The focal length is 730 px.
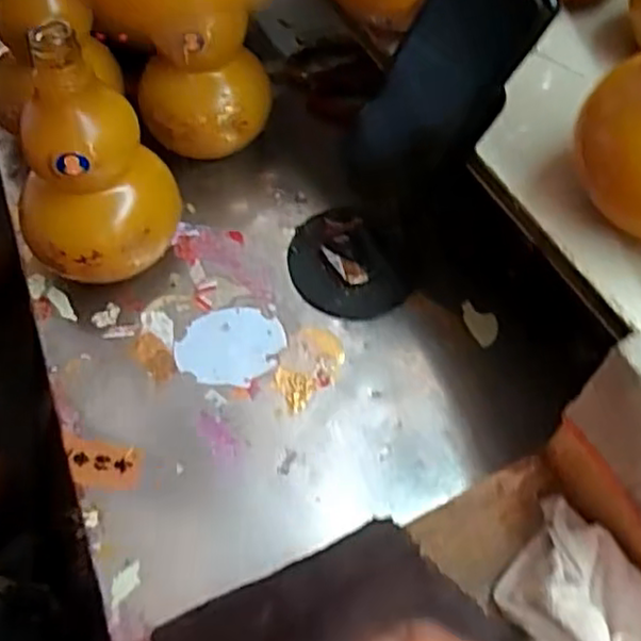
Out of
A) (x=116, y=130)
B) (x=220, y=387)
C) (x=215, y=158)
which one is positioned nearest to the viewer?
(x=116, y=130)

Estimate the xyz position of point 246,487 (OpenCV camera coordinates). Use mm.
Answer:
(-44, 94, 439)

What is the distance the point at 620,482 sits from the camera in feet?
1.171

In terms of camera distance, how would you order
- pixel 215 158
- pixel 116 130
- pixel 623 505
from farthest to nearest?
pixel 215 158, pixel 116 130, pixel 623 505

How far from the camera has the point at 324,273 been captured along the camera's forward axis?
1.658ft

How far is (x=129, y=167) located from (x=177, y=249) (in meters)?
0.084

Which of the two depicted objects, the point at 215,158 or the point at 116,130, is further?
the point at 215,158

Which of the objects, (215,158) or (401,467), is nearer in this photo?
(401,467)

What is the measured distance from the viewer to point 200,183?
55.5cm

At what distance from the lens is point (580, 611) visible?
1.138 ft

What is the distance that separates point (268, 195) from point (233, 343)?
13.1cm

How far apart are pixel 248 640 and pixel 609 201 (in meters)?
0.270

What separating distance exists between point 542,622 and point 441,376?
0.160 metres

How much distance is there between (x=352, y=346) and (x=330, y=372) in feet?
0.082

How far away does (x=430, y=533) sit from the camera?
39.9 centimetres

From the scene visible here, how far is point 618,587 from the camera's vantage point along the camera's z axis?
35.9 cm

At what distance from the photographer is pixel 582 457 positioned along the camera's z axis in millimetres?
375

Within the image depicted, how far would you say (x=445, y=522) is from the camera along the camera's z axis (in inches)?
15.80

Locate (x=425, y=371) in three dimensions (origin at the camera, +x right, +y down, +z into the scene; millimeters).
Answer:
(67, 30, 484)

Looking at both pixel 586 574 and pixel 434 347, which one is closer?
pixel 586 574

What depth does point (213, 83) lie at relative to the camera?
0.500 m

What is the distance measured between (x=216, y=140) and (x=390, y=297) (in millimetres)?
175

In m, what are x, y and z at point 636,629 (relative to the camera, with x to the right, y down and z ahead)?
(0.137, 0.132, 0.347)
